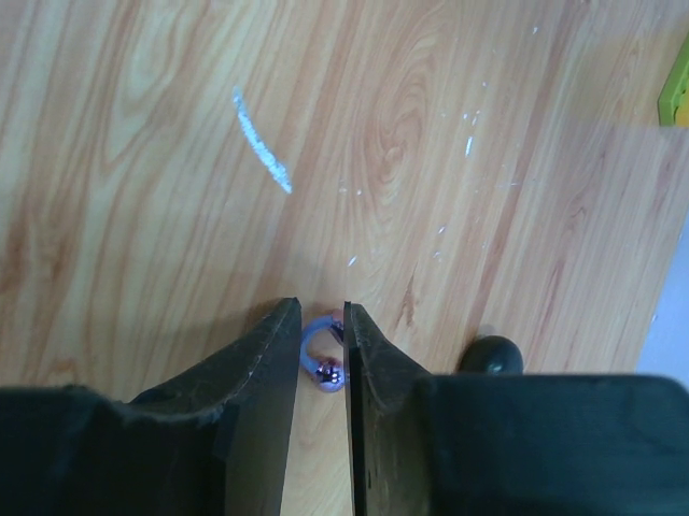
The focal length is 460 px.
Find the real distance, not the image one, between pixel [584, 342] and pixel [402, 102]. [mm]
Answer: About 314 millimetres.
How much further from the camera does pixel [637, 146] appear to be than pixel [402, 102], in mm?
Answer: Just about 199 millimetres.
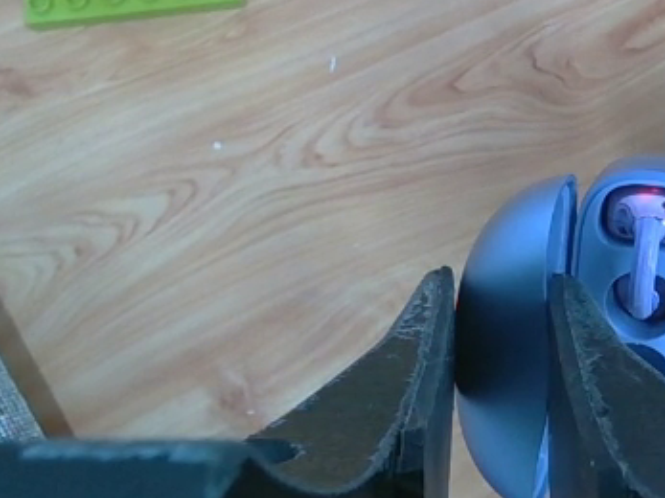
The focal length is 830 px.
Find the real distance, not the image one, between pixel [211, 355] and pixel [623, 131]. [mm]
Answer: About 211 millimetres.
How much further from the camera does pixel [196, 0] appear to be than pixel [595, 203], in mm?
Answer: Just about 259 millimetres.
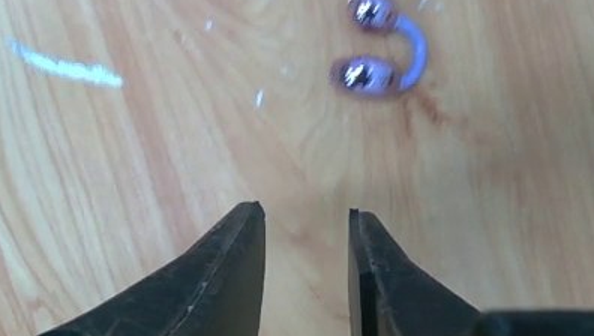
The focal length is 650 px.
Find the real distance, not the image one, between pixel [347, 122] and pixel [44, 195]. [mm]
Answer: About 93 millimetres.
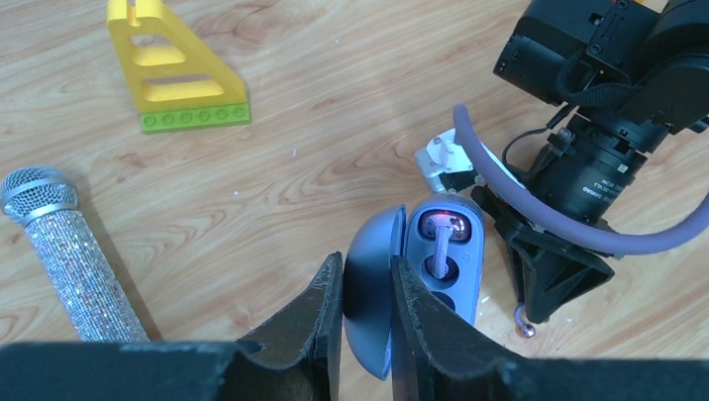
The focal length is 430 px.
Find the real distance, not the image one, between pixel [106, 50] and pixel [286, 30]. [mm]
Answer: About 173 millimetres.
